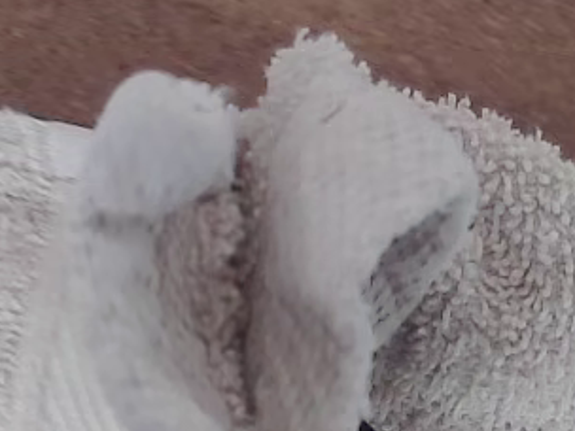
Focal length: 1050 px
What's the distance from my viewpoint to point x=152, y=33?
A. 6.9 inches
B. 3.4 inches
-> A
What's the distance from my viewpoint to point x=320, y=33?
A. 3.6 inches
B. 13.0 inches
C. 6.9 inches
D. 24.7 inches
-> C
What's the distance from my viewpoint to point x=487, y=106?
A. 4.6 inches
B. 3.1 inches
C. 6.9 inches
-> C
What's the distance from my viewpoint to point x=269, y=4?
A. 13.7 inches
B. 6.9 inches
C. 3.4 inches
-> B
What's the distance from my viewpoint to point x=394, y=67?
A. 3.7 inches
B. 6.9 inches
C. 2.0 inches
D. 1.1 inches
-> B
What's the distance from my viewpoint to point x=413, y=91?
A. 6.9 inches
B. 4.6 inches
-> A
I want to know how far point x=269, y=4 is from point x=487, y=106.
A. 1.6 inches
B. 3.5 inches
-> A
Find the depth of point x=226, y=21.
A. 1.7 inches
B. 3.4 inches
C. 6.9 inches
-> C
